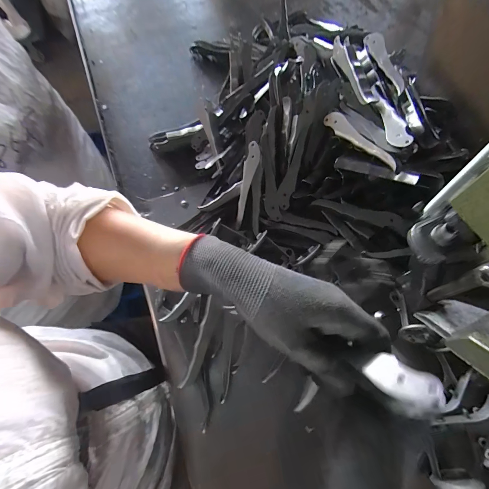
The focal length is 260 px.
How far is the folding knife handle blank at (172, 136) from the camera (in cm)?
48.2
